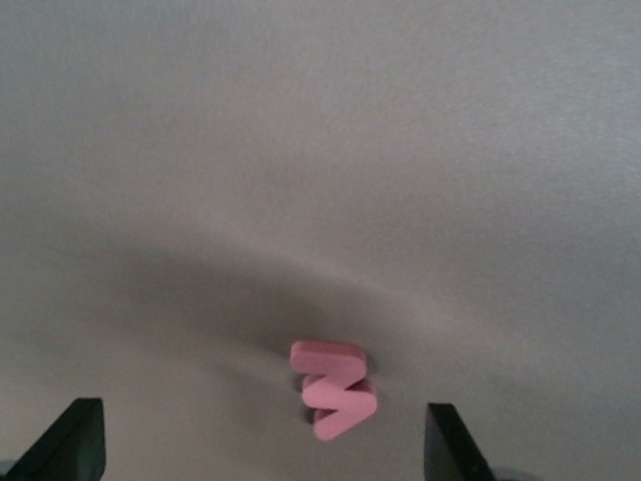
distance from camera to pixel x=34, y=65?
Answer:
approximately 162 millimetres
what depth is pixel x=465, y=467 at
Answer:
approximately 120 millimetres
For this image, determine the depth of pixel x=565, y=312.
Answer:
approximately 181 millimetres
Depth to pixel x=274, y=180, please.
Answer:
approximately 171 millimetres
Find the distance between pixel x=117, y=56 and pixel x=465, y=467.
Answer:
approximately 146 millimetres
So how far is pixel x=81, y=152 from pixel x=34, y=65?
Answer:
approximately 29 millimetres
